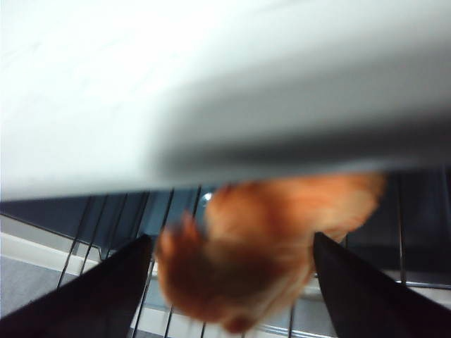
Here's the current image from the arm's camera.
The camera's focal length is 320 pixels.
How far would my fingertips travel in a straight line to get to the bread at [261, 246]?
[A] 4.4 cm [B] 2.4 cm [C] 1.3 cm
C
